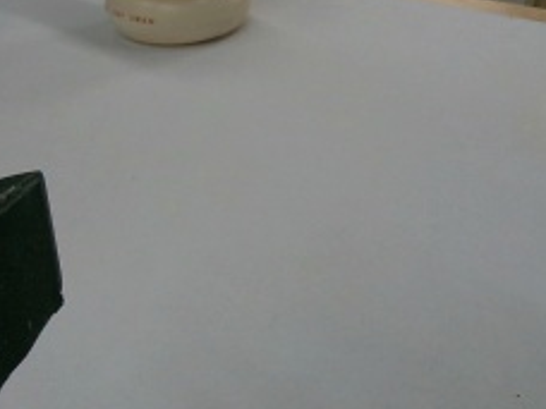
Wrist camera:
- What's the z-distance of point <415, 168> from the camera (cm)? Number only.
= 23.4
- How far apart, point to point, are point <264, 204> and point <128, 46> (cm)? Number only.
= 20.4
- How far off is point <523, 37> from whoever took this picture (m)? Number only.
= 0.354
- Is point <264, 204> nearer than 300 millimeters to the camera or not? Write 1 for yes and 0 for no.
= 1
